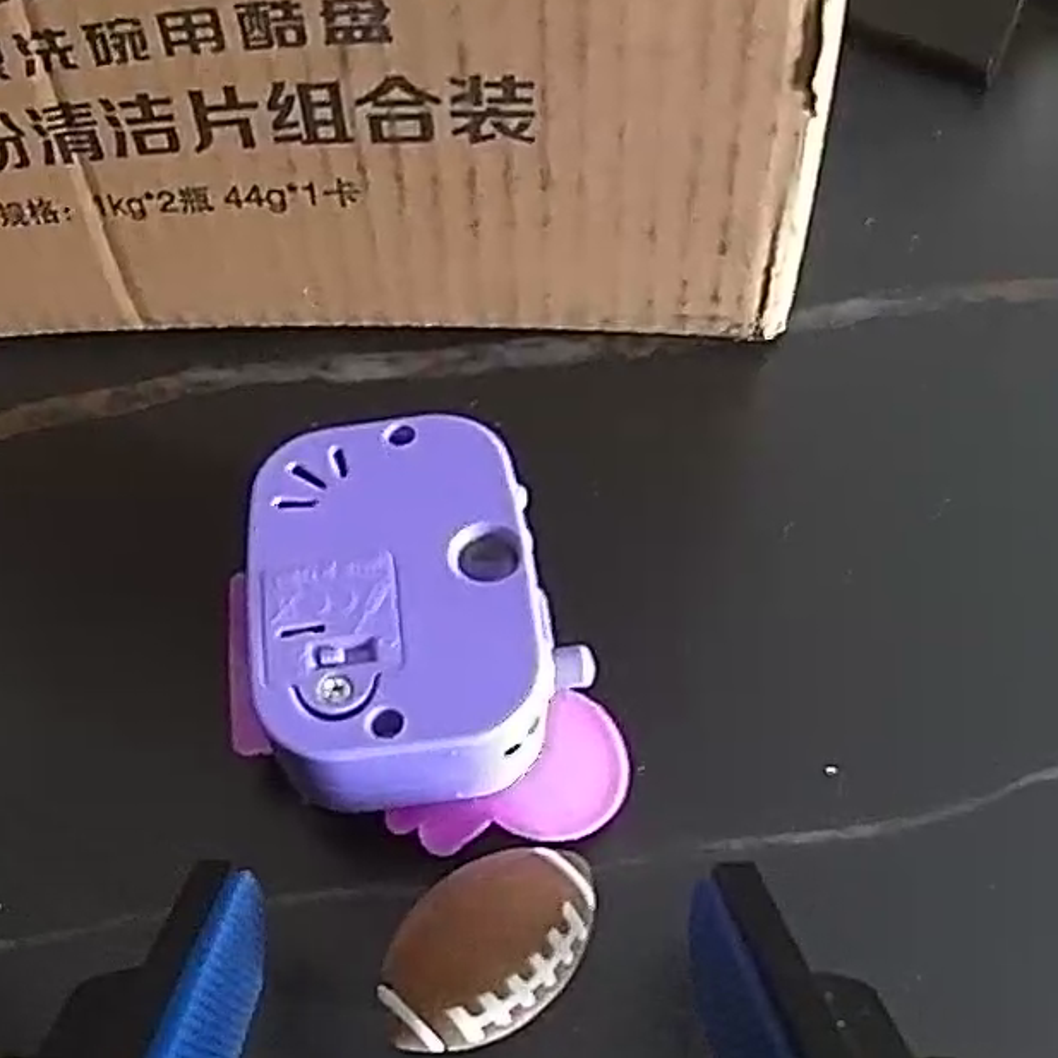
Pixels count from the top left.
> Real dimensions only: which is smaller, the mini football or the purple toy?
the mini football
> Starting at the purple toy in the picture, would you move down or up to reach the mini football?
down
